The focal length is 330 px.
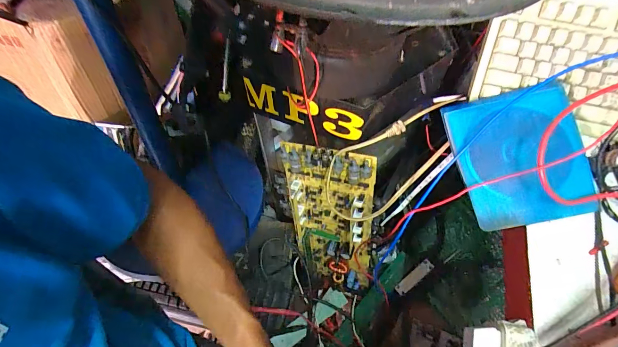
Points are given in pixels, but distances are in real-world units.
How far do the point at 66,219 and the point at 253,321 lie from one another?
0.234 meters

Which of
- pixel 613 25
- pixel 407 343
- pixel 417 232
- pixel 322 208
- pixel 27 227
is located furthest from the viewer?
pixel 417 232

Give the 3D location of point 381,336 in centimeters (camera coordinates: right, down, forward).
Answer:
(14.6, 32.9, 66.3)

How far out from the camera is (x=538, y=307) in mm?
320

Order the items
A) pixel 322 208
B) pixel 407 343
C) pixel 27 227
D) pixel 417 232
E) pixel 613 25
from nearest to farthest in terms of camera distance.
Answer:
1. pixel 27 227
2. pixel 613 25
3. pixel 322 208
4. pixel 407 343
5. pixel 417 232

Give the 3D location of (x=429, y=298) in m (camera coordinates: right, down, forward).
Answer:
(0.232, 0.242, 0.635)

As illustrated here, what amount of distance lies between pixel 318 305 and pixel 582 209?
1.590 feet

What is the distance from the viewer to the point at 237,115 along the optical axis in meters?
0.780

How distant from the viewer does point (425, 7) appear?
0.213 m

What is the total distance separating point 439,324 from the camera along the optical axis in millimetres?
620

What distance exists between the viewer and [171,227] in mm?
366

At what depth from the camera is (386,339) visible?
65.9 cm

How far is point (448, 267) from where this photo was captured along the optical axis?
2.187 ft

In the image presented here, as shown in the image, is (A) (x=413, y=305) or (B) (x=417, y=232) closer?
(A) (x=413, y=305)

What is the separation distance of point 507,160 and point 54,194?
1.396 feet

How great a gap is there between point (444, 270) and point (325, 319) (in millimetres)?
262

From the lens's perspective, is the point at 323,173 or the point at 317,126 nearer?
the point at 317,126

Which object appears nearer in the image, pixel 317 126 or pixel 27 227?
pixel 27 227

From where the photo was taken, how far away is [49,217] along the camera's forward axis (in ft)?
0.645

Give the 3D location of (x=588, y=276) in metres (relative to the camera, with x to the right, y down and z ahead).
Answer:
(0.285, 0.105, 0.335)

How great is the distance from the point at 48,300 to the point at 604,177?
52.4cm

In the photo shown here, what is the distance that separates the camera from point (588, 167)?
0.371 meters

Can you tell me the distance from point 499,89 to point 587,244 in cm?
19.8
